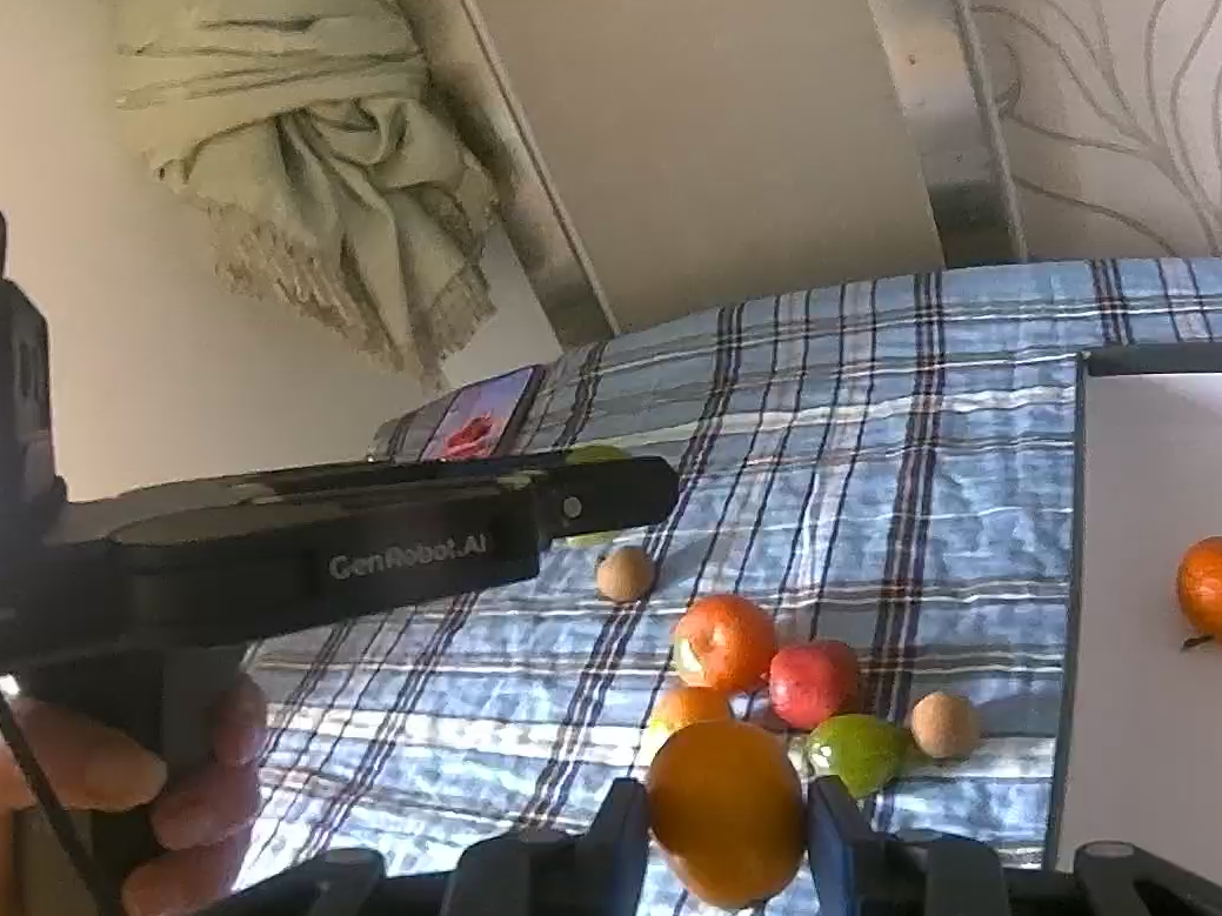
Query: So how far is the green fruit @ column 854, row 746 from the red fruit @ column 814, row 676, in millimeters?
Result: 30 millimeters
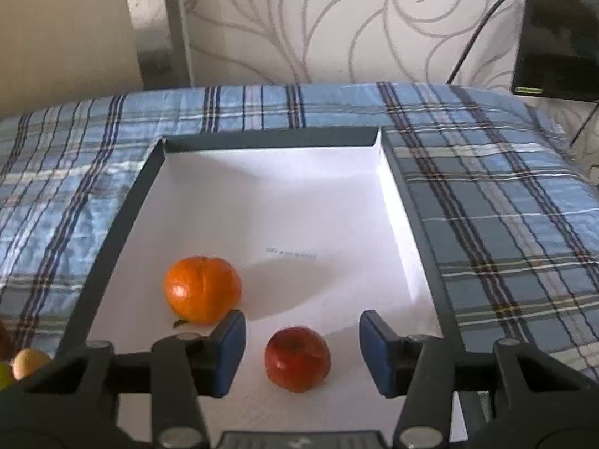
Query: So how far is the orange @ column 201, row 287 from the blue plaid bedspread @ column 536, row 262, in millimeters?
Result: 211 millimeters
